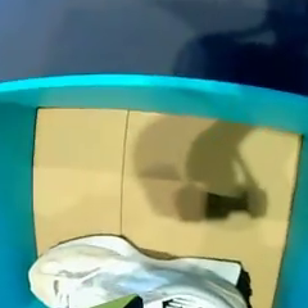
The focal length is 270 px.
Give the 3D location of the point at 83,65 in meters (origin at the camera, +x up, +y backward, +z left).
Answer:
(0.120, -0.355, 0.104)

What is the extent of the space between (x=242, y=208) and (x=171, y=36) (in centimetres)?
23.4

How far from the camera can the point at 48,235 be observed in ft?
1.215

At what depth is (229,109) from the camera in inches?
9.41

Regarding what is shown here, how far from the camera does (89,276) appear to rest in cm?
27.8

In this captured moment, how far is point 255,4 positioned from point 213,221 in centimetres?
28.6

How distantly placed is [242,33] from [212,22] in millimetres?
41

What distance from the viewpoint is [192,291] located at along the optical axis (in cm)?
23.9

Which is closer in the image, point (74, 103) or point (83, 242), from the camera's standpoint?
point (74, 103)

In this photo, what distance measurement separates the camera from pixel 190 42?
1.051ft

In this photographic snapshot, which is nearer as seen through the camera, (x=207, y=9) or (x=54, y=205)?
(x=207, y=9)

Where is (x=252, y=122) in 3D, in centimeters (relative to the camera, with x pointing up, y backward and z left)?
(3.7, -28.9, -10.8)

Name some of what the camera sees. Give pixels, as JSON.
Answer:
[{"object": "shoe", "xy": [143, 293]}]

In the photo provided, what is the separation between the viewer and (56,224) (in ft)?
1.199

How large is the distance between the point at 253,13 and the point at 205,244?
0.302 metres

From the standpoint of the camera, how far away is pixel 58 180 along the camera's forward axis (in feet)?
1.188

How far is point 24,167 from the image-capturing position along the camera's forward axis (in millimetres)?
356
